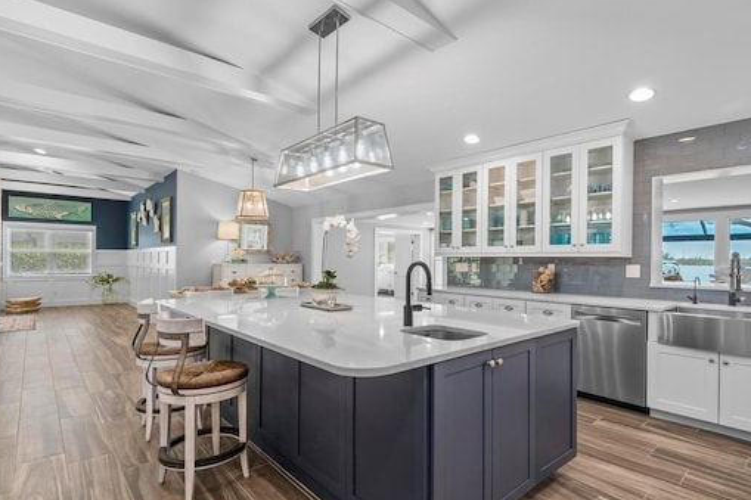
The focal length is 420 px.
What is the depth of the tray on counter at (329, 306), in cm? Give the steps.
Edges: (300, 305), (352, 308)
Actual size ~ 36.8 cm
Size in the image = sqrt((352 - 300)**2 + (308 - 305)**2) = 52 px
Distance = focal length * actual size / size in the image = 420 * 36.8 / 52 = 297.2 cm
